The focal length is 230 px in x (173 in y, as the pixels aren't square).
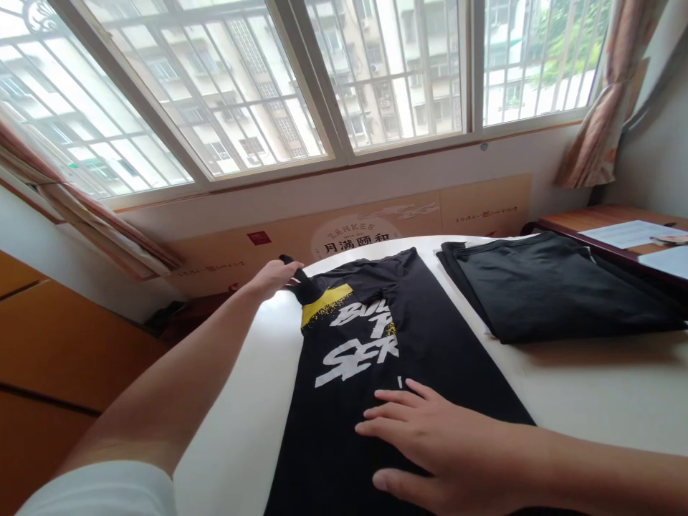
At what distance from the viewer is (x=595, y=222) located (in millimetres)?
977

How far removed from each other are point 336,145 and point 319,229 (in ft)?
1.93

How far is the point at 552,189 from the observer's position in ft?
4.18

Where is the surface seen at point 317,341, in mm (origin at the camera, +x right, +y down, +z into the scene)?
(-43, 199, 423)

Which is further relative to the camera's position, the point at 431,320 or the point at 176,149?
the point at 176,149

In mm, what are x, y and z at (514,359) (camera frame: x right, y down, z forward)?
(224, 180, 267)

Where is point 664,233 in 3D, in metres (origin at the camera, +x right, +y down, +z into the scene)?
(1.330, -0.135, 0.734)

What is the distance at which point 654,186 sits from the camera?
3.285 ft

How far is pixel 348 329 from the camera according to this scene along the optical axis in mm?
433

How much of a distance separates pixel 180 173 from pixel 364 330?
1.91 m

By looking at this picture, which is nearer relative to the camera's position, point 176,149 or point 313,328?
point 313,328

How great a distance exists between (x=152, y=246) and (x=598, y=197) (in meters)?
2.70

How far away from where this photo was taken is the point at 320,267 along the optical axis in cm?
72.2

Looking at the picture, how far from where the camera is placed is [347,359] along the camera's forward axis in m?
0.37

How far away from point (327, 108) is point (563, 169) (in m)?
1.41

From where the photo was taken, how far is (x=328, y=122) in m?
1.13

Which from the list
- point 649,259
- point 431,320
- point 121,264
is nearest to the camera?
point 431,320

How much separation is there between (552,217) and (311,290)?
1.47 metres

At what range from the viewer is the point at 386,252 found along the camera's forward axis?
2.264ft

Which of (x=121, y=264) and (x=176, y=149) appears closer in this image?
(x=176, y=149)

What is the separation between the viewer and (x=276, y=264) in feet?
1.56

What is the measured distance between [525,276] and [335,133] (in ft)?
3.97

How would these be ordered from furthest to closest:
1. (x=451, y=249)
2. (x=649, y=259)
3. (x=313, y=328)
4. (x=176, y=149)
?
(x=176, y=149), (x=649, y=259), (x=451, y=249), (x=313, y=328)
